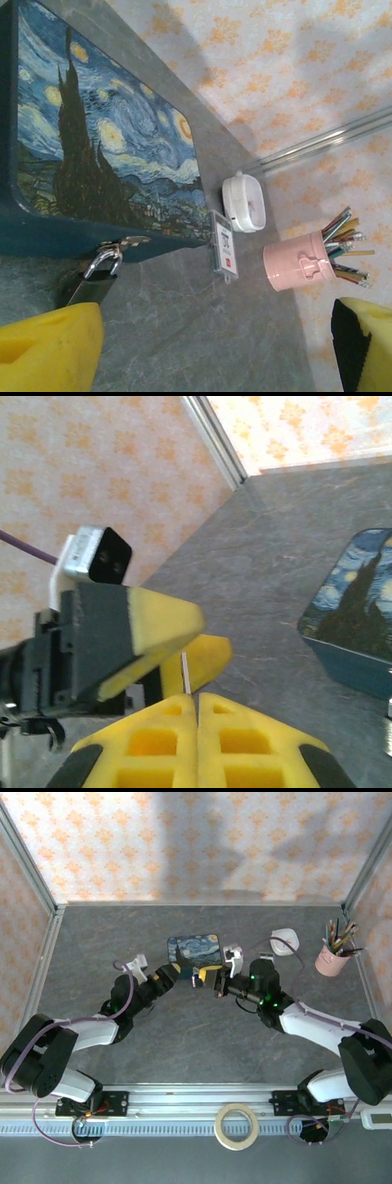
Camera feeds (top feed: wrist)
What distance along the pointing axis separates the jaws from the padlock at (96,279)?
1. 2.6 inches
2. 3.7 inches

2.

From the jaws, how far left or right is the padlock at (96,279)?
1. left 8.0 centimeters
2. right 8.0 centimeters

1.

